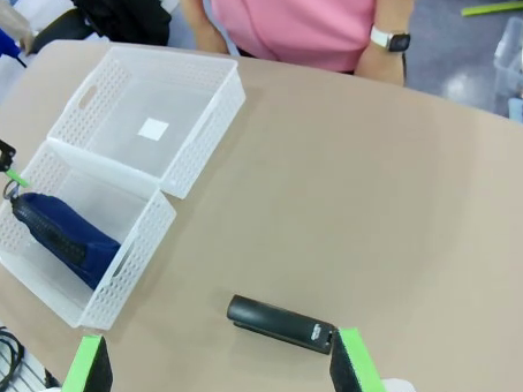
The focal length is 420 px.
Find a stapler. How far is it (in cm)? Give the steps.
Position in the image: (281, 324)
Endpoints: (276, 338), (285, 309)
Apparent size = sqrt((285 - 276)^2 + (338 - 309)^2) = 30 px
Physical size ≈ 3.2 cm
Distance = focal length * physical size / apparent size = 420 * 3.2 / 30 = 44.8 cm
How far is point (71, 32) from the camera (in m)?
1.986
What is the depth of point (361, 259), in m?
0.462
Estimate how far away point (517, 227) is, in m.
0.396
